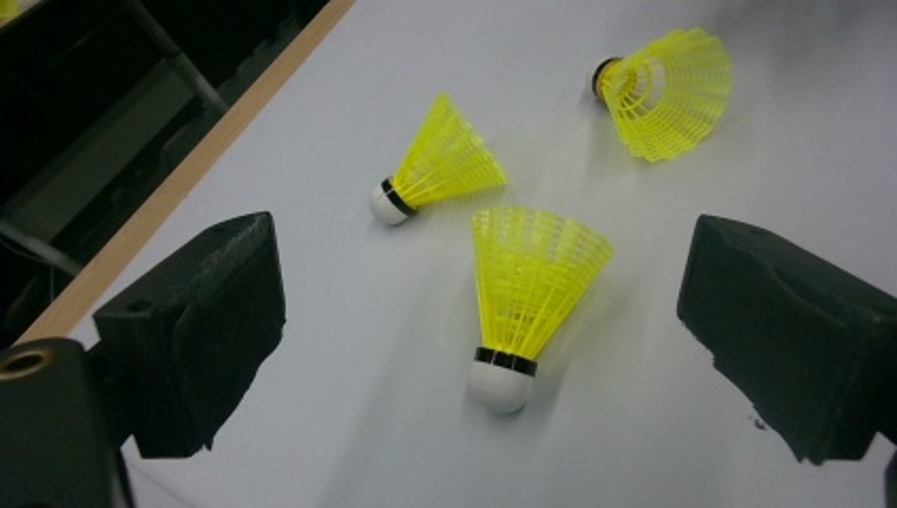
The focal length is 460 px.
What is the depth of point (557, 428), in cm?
18.6
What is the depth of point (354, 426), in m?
0.22
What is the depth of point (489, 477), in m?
0.18
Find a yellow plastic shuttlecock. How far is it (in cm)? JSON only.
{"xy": [449, 168], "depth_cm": 25.5}
